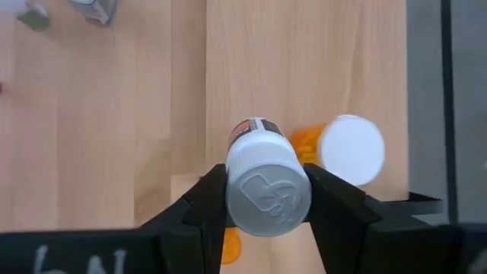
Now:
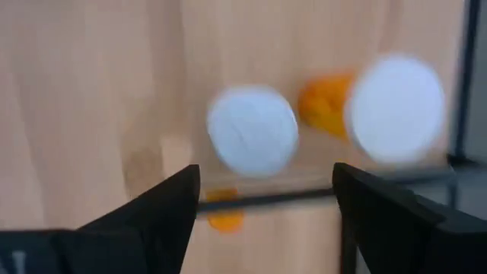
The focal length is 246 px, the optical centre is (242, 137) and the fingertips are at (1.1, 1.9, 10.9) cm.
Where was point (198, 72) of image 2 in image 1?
[212, 120]
